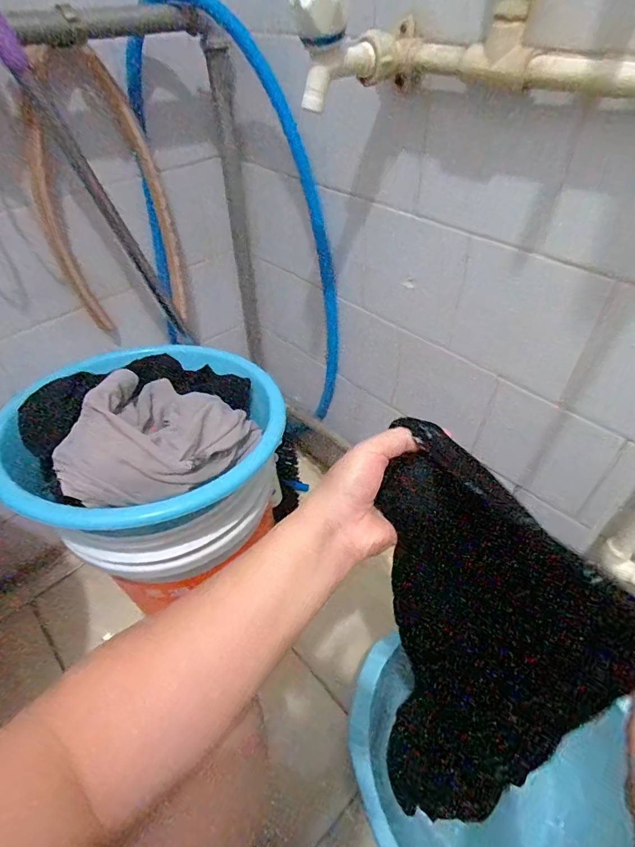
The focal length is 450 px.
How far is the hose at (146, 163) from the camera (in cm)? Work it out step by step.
Endpoints: (29, 47), (112, 332)
Actual size ≈ 42.1 cm
Apparent size = sqrt((112 - 29)^2 + (332 - 47)^2) = 297 px
Distance from the camera = focal length * actual size / apparent size = 450 * 42.1 / 297 = 63.8 cm
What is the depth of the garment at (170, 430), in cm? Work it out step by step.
Endpoints: (59, 444), (257, 443)
Actual size ≈ 21.4 cm
Apparent size = sqrt((257 - 59)^2 + (444 - 443)^2) = 198 px
Distance from the camera = focal length * actual size / apparent size = 450 * 21.4 / 198 = 48.6 cm
